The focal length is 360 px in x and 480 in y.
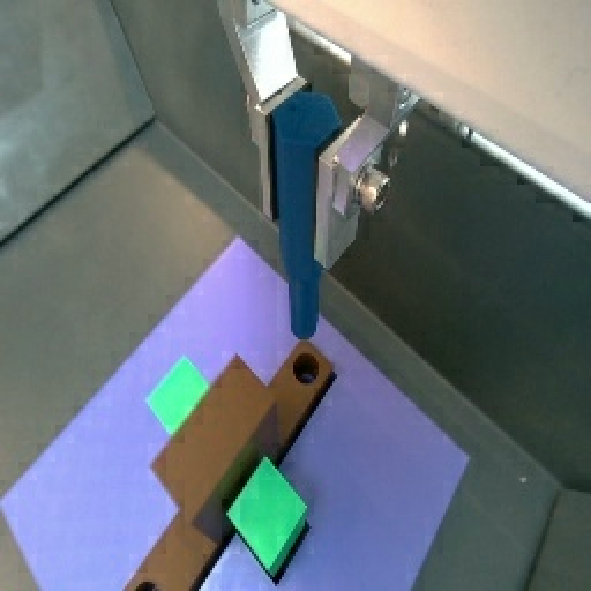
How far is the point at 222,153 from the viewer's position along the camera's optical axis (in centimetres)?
41.7

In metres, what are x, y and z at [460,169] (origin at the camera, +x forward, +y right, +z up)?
(0.244, 0.117, 0.064)

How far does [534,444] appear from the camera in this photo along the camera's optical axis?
0.966 ft

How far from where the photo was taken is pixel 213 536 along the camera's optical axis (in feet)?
0.68

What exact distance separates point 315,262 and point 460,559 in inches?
9.24

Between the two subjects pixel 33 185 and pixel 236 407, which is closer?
pixel 236 407

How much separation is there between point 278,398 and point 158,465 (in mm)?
103

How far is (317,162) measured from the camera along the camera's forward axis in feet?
0.39

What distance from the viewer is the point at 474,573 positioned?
0.878 ft

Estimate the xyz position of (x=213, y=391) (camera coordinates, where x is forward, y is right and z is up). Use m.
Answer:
(0.188, -0.039, -0.038)

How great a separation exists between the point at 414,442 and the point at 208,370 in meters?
0.16

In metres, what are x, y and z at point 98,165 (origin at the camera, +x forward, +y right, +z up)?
(0.451, -0.241, 0.123)

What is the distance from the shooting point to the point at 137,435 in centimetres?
25.9

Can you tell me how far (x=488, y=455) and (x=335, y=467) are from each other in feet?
0.48

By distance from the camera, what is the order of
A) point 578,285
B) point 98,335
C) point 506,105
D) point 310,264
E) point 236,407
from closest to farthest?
point 506,105 < point 310,264 < point 236,407 < point 578,285 < point 98,335

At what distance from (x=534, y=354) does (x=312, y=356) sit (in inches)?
6.44

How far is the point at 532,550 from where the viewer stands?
273 mm

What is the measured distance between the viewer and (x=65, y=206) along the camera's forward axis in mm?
423

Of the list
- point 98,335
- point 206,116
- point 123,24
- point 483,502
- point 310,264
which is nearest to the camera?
point 310,264

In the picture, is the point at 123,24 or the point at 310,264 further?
the point at 123,24

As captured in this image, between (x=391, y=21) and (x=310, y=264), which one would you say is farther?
(x=310, y=264)

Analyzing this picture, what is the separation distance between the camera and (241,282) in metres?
0.31

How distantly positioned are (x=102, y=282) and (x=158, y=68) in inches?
8.18
